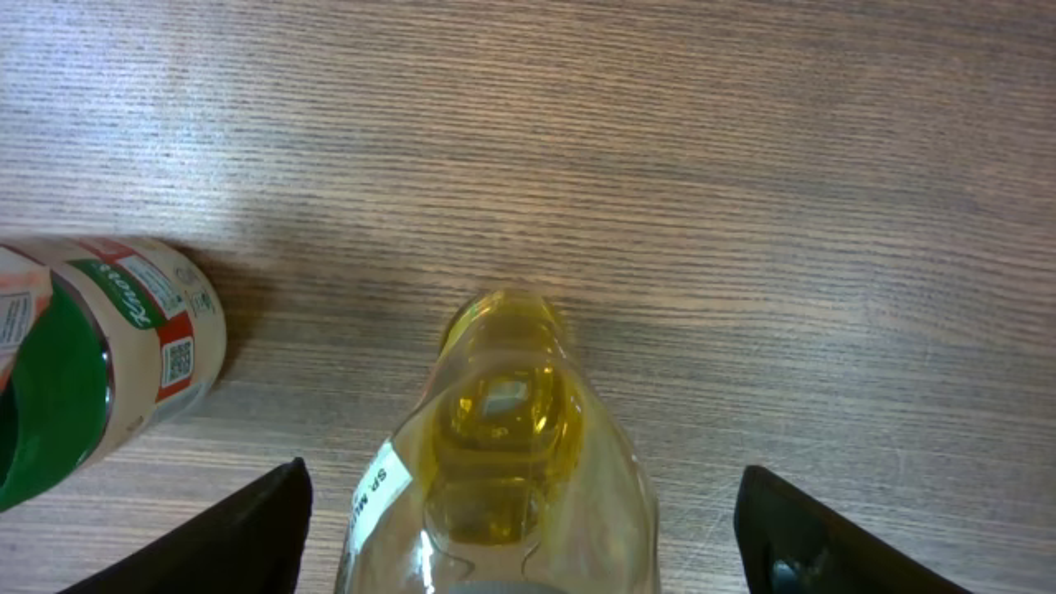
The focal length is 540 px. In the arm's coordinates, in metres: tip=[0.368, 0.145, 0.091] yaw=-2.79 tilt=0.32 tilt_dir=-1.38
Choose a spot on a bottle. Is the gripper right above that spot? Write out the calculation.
Bottle: pixel (122, 337)
Going straight down, the gripper lands at: (509, 360)
Error right in the picture ≈ -0.101 m
Error up in the picture ≈ 0.019 m
Picture right, in the arm's axes = (cos(yaw), sin(yaw)) = (cos(-2.79), sin(-2.79)) = (-0.939, -0.344)
Picture up, in the arm's axes = (-sin(yaw), cos(yaw)) = (0.344, -0.939)
Move = error right × picture right + error up × picture up = -0.101 × (-0.939, -0.344) + 0.019 × (0.344, -0.939) = (0.101, 0.017) m
Target = tip + move = (0.368, 0.145) + (0.101, 0.017) = (0.469, 0.162) m
Distance to move = √(0.101² + 0.017²) = 0.102 m
Lined up (within 0.02 m)? 0.102 ≥ 0.02, so no
